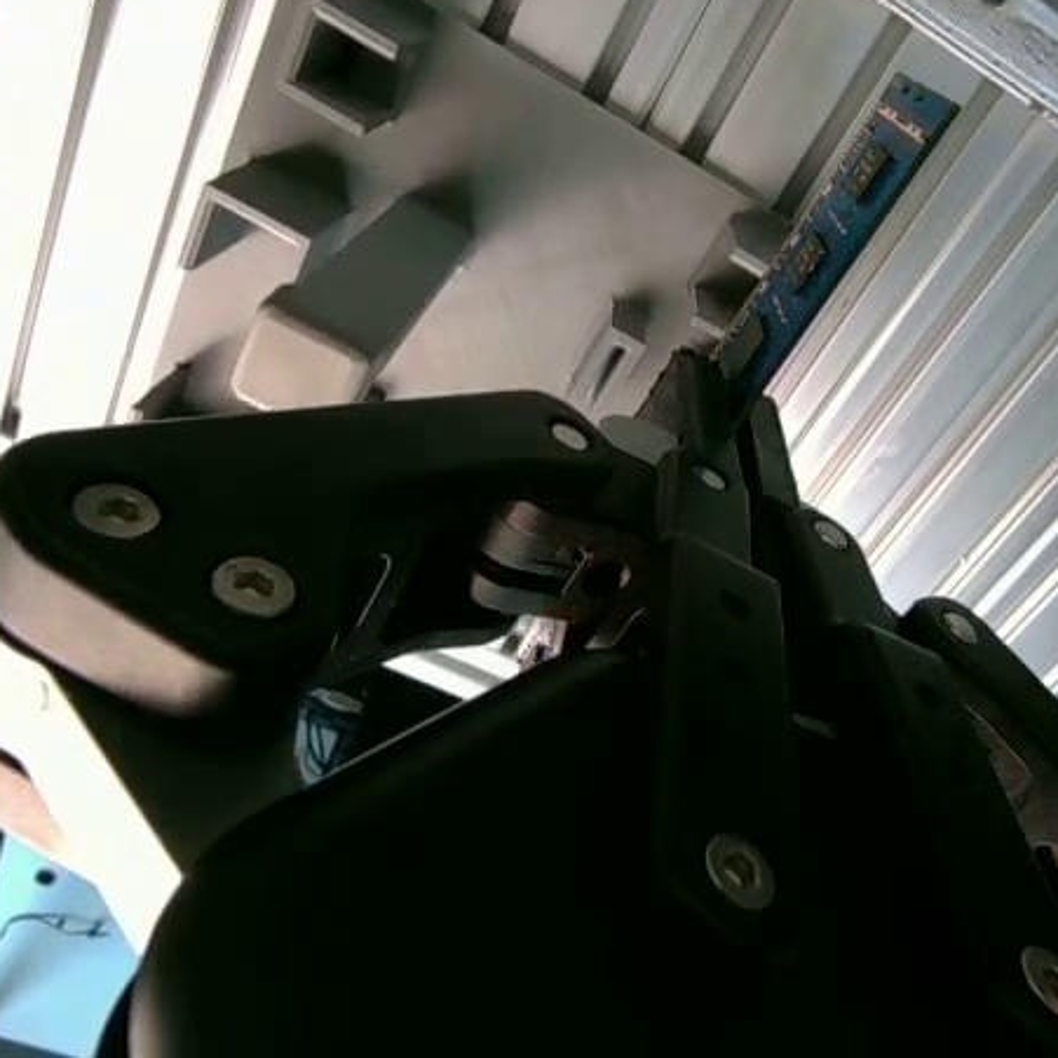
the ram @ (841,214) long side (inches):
2.2
